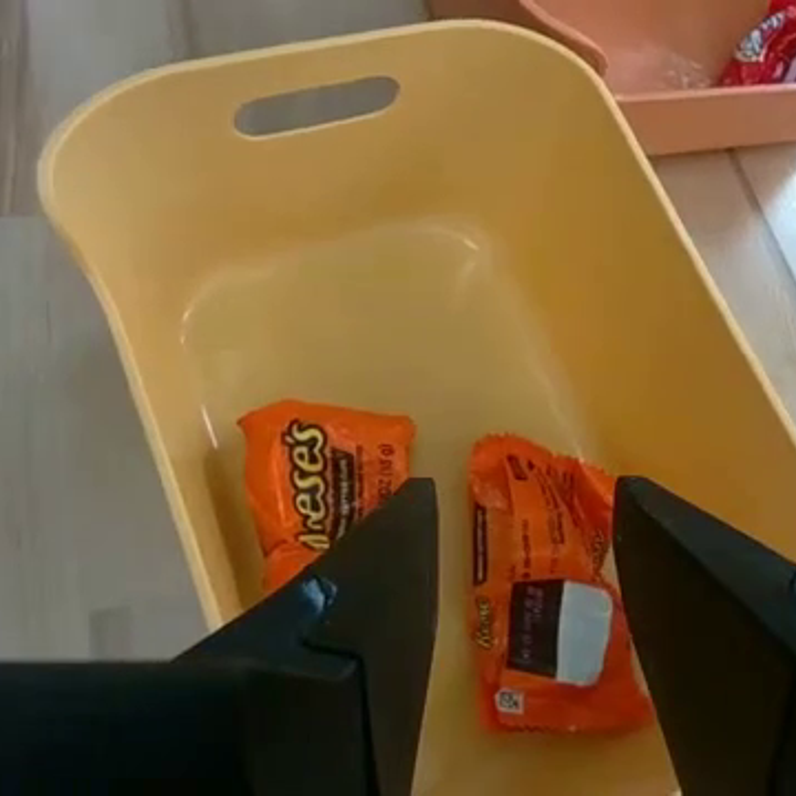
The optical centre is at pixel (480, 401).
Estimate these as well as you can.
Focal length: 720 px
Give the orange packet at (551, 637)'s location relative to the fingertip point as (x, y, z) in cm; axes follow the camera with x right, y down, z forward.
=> (1.1, 5.1, 9.6)
